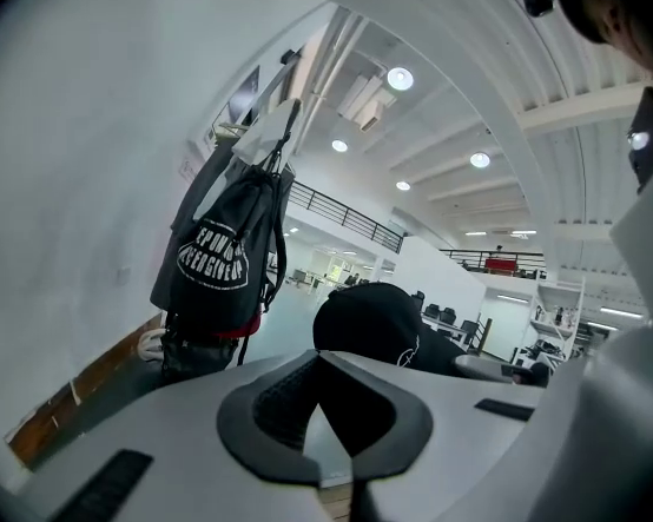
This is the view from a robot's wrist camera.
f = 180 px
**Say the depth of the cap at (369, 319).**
20 centimetres

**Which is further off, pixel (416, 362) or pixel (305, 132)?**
Pixel (305, 132)

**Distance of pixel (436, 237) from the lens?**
922 centimetres

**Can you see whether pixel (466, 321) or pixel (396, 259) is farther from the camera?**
Pixel (396, 259)

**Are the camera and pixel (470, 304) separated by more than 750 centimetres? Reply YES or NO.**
NO

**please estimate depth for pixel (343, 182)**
731 centimetres

